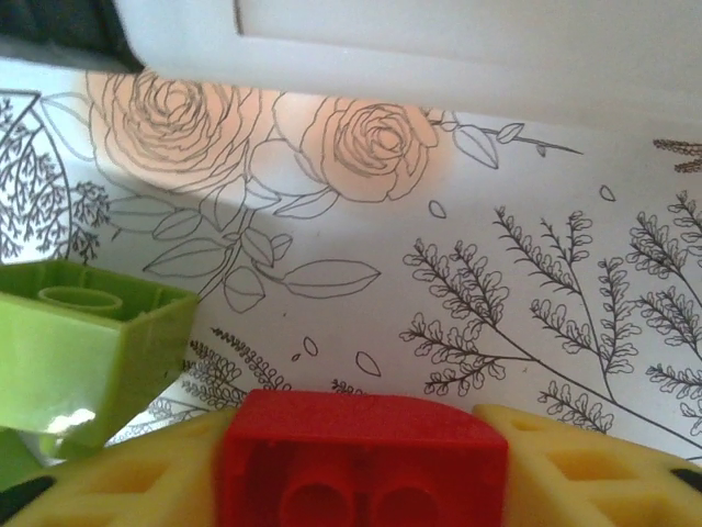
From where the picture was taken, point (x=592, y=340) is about 3.7 inches away.
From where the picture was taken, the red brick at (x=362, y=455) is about 2.8 inches away.
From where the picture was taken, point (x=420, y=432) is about 2.9 inches away.
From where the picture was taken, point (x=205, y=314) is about 3.6 inches away.
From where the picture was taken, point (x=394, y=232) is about 3.6 inches away.
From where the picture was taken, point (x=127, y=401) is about 2.7 inches away.
